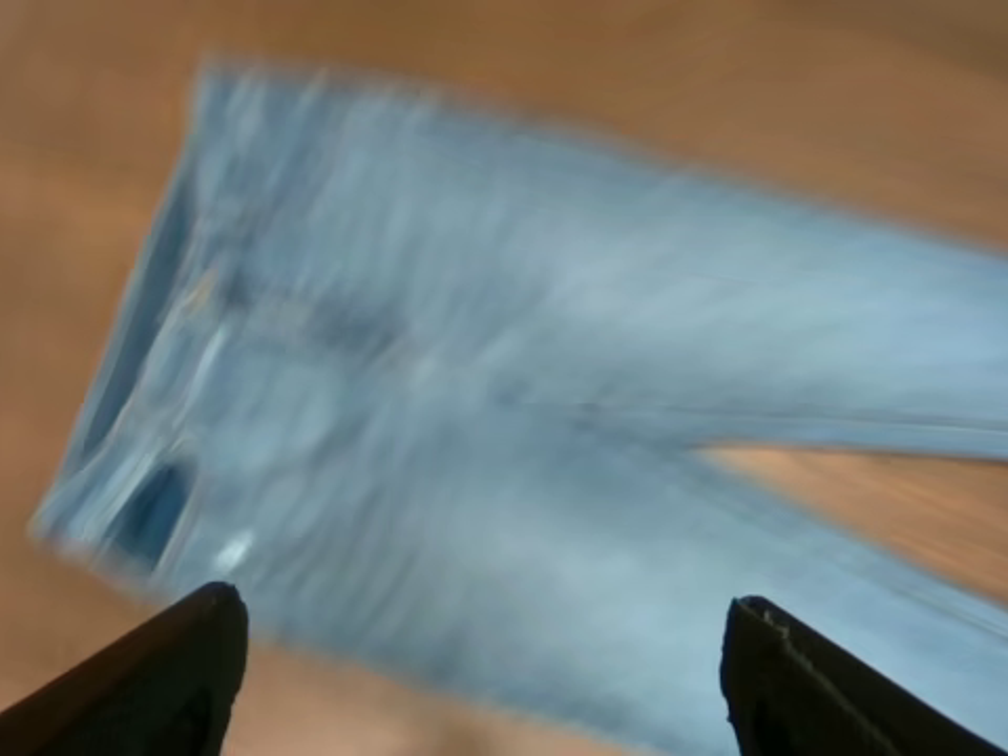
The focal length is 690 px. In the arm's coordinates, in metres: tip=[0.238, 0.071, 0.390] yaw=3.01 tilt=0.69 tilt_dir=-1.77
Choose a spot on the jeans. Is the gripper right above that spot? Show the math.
Jeans: at (467, 311)
Going straight down, the gripper lands at: (452, 556)
Offset right in the picture ~ 0.007 m
Offset up in the picture ~ 0.179 m
Picture right, in the arm's axes = (cos(yaw), sin(yaw)) = (cos(3.01), sin(3.01)) = (-0.991, 0.131)
Picture up, in the arm's axes = (-sin(yaw), cos(yaw)) = (-0.131, -0.991)
Move = offset right * picture right + offset up * picture up = 0.007 * (-0.991, 0.131) + 0.179 * (-0.131, -0.991) = (-0.030, -0.176) m
Target = tip + move = (0.238, 0.071) + (-0.030, -0.176) = (0.208, -0.105) m
Length of the move = sqrt((-0.030)**2 + (-0.176)**2) = 0.179 m
Lined up (within 0.02 m)? 0.179 >= 0.02, so no
